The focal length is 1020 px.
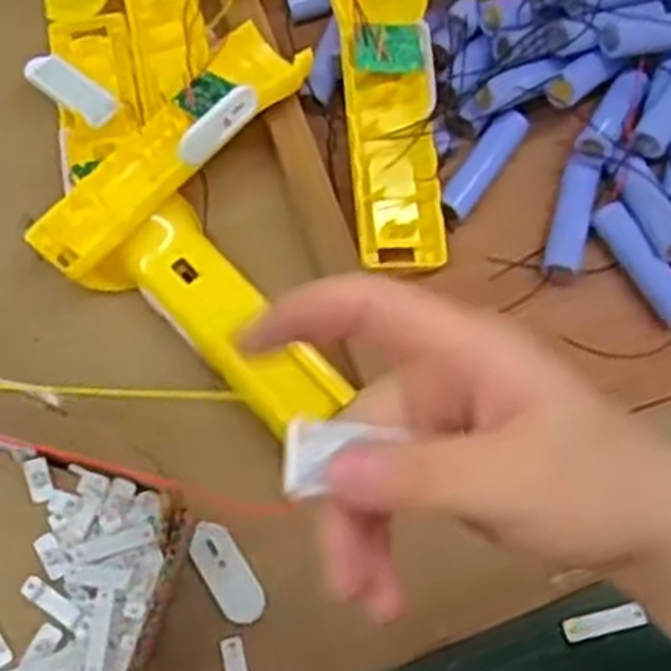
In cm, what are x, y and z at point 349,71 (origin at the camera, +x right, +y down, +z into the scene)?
(0.7, -13.3, 51.2)

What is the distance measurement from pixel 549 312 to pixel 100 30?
0.963ft

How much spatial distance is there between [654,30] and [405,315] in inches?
10.99

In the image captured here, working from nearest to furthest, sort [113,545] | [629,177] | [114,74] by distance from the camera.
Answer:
[113,545], [629,177], [114,74]

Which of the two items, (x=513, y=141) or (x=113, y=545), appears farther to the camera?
(x=513, y=141)

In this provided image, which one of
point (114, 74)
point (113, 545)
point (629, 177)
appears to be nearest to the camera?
point (113, 545)

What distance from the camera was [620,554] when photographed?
299 millimetres

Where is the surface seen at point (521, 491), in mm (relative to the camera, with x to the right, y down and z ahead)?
(51, 42, 281)

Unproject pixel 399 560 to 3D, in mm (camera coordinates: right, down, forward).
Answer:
(29, 102, 469)

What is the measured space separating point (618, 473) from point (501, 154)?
0.26 meters

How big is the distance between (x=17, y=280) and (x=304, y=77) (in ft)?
0.61

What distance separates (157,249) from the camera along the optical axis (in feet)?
1.65

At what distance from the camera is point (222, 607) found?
1.535 ft

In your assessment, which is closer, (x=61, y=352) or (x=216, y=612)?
(x=216, y=612)

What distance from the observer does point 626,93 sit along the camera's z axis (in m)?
0.53

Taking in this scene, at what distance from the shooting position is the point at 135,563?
448 mm

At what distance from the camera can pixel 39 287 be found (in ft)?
1.78

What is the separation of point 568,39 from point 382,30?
93 mm

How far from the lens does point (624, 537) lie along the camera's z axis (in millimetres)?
297

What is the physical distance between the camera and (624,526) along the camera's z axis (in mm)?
295

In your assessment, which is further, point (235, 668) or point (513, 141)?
point (513, 141)

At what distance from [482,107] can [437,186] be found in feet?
0.16

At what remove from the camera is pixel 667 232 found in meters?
0.49
